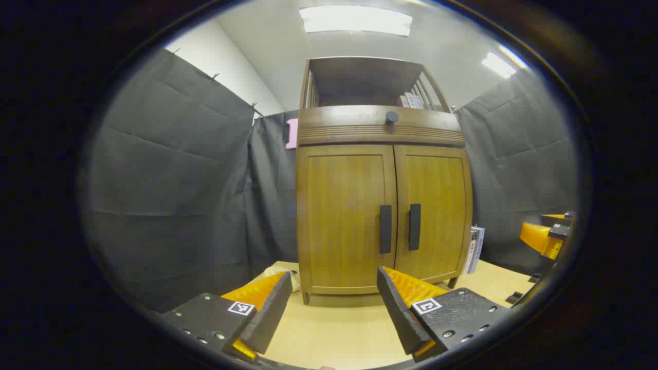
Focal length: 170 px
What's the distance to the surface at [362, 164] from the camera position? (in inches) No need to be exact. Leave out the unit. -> 14
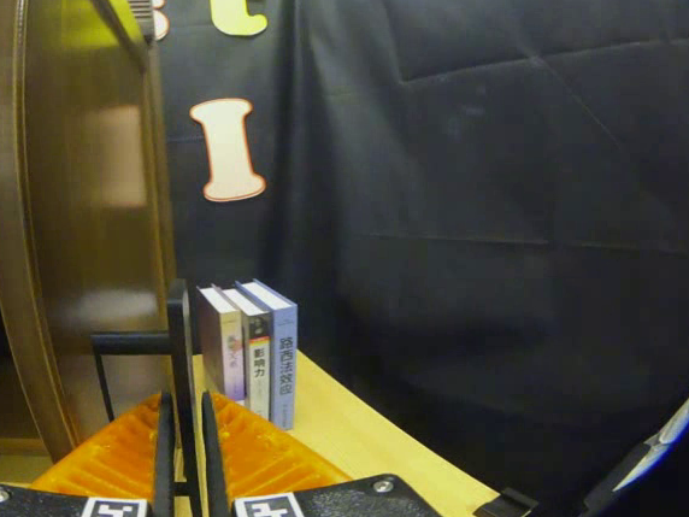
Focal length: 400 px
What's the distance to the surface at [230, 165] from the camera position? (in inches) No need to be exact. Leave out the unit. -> 42
